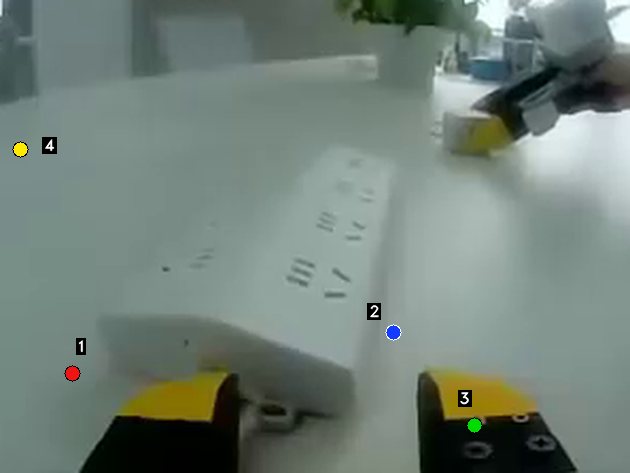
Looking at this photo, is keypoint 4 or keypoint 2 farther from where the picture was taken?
Keypoint 4
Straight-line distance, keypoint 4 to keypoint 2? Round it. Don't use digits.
Forty-two centimetres
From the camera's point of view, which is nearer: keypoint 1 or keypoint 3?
Keypoint 3
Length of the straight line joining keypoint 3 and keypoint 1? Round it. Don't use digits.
Fourteen centimetres
